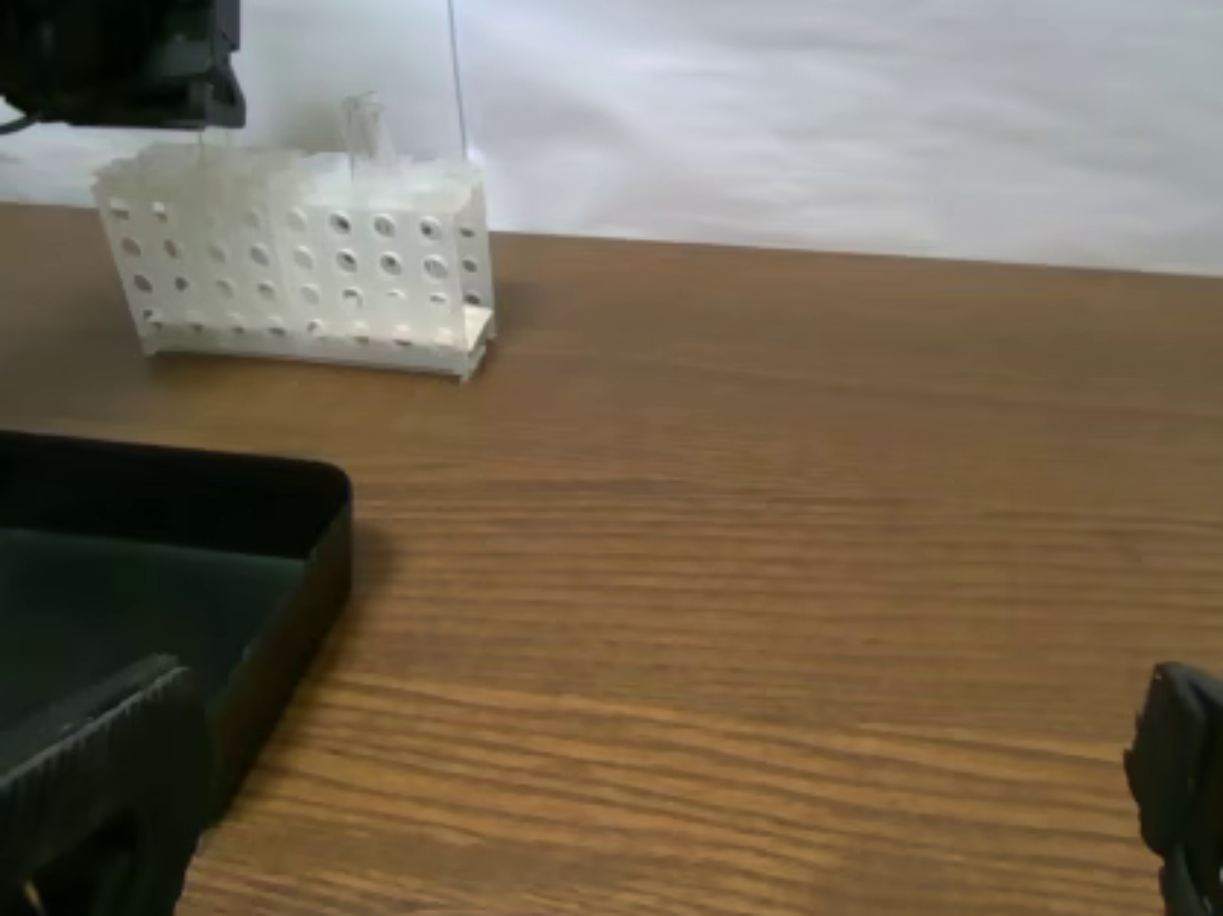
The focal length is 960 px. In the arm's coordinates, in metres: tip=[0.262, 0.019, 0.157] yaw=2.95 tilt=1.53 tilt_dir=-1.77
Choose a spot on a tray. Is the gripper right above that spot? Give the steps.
Tray: pixel (294, 607)
Spot straight below the gripper: below the image
Offset right in the image ≈ -0.115 m
Offset up in the image ≈ 0.152 m
Image right, in the arm's axes = (cos(yaw), sin(yaw)) = (cos(2.95), sin(2.95)) = (-0.982, 0.190)
Image up, in the arm's axes = (-sin(yaw), cos(yaw)) = (-0.190, -0.982)
Move = offset right × image right + offset up × image up = -0.115 × (-0.982, 0.190) + 0.152 × (-0.190, -0.982) = (0.084, -0.171) m
Target = tip + move = (0.262, 0.019) + (0.084, -0.171) = (0.346, -0.152) m
Length of the move = √(0.084² + (-0.171)²) = 0.191 m
Lined up (within 0.02 m)? 0.191 ≥ 0.02, so no
